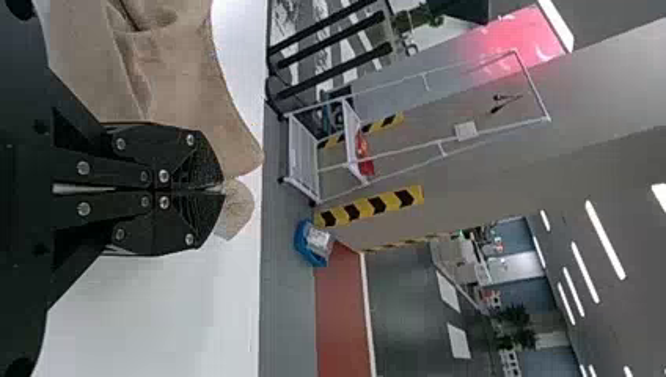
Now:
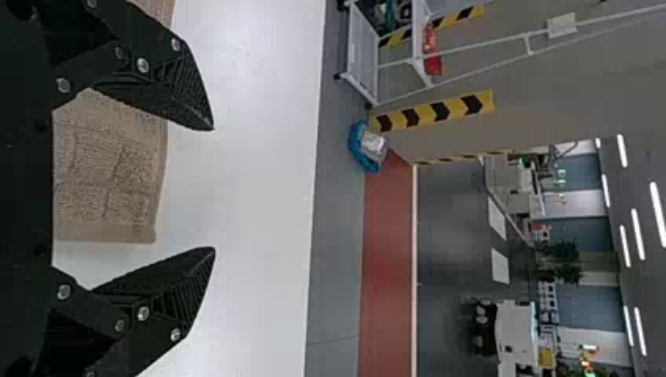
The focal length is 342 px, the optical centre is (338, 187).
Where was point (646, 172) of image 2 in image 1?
[566, 234]
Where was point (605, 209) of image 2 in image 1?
[542, 269]
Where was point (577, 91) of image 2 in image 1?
[488, 183]
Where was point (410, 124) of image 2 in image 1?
[352, 219]
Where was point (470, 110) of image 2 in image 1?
[403, 203]
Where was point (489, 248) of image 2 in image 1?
[444, 325]
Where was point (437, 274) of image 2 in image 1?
[396, 361]
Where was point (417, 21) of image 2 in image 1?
[348, 130]
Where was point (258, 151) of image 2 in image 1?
[208, 327]
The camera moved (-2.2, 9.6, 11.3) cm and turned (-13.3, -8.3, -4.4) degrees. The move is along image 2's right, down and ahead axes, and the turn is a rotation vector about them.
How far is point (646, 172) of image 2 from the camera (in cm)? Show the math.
Match in image 1: (566, 234)
Lens distortion: small
Corrected for the turn = (566, 234) rotated by (13.3, 8.3, 4.4) degrees = (641, 176)
Shift in x = 641 - 646 = -5 px, too small to triangulate
Estimated depth ≈ 673.7 cm
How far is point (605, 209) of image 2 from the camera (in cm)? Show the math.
Match in image 1: (542, 269)
Lens distortion: small
Corrected for the turn = (542, 269) rotated by (13.3, 8.3, 4.4) degrees = (602, 210)
Shift in x = 602 - 605 = -3 px, too small to triangulate
Estimated depth ≈ 1102.4 cm
